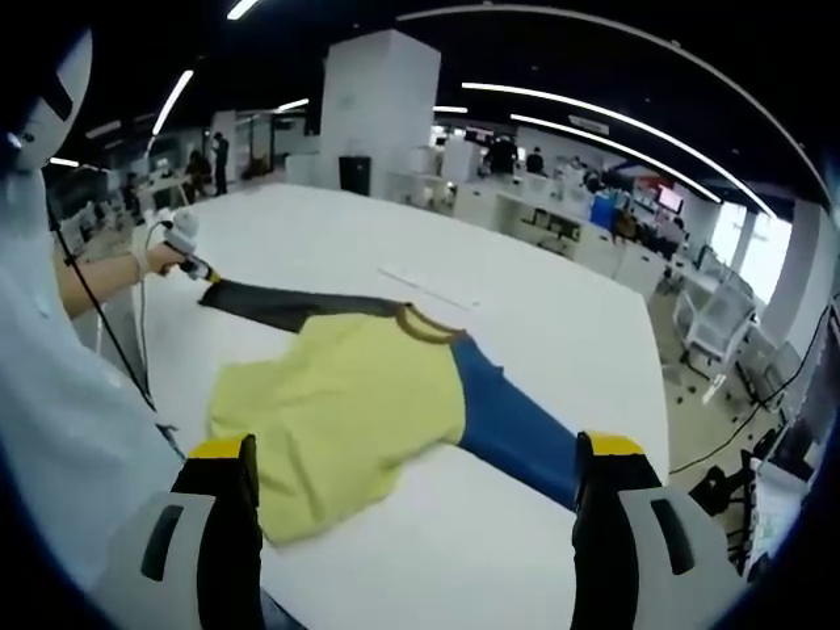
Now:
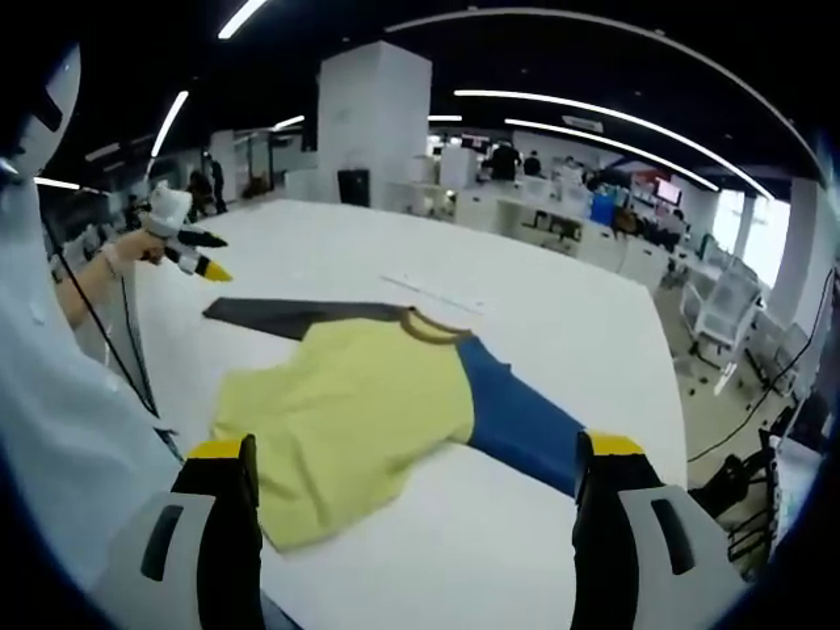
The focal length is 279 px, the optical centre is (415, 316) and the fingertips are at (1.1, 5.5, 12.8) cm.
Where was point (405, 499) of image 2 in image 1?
[397, 497]
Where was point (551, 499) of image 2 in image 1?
[539, 505]
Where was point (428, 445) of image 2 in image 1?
[420, 445]
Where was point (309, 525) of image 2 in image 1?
[303, 520]
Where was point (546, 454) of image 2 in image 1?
[535, 459]
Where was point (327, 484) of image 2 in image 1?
[321, 480]
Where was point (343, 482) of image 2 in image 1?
[336, 478]
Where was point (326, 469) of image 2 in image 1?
[320, 465]
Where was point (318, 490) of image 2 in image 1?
[312, 485]
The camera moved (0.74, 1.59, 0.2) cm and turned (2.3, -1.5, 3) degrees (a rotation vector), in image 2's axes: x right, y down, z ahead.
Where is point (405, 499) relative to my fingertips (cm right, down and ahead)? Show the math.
Match in image 1: (397, 497)
Lens distortion: too large to triangulate
Depth by eye ≈ 24.5 cm
Right of the camera ≈ -1.0 cm
Down from the camera ≈ 19.1 cm
From the fingertips = (right, down, depth) - fingertips = (-1.0, 19.1, 24.5) - (1.1, 5.5, 12.8) = (-2.1, 13.6, 11.7) cm
Would the fingertips close on that exact spot? no
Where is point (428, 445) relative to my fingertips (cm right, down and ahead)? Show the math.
Match in image 1: (420, 445)
Lens distortion: too large to triangulate
Depth by eye ≈ 29.5 cm
Right of the camera ≈ 1.5 cm
Down from the camera ≈ 14.8 cm
From the fingertips = (right, down, depth) - fingertips = (1.5, 14.8, 29.5) - (1.1, 5.5, 12.8) = (0.4, 9.3, 16.7) cm
Would the fingertips close on that exact spot? no
